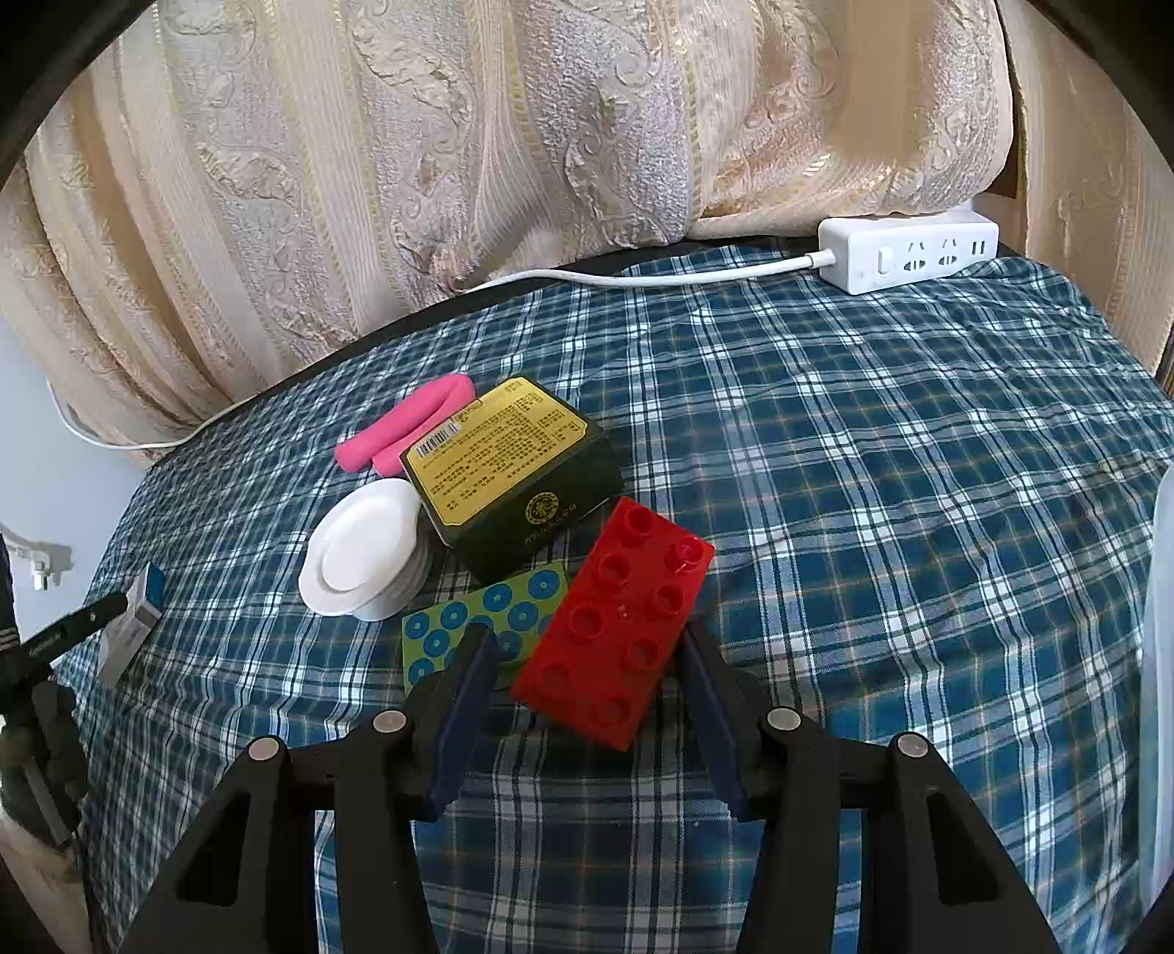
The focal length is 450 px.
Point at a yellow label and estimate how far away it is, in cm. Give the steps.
Pixel: (511, 432)
Opposite edges: (424, 493), (555, 400)
Apparent size = √((555 - 424)² + (493 - 400)²) = 161 px
True size ≈ 5.9 cm
Distance from the camera = focal length × true size / apparent size = 450 × 5.9 / 161 = 16.5 cm
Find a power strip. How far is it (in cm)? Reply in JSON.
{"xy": [894, 249], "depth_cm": 19.7}
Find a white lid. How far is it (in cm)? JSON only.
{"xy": [365, 541], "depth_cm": 16.6}
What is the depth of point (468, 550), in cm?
14.4
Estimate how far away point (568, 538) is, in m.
0.16
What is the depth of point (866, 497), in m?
0.14
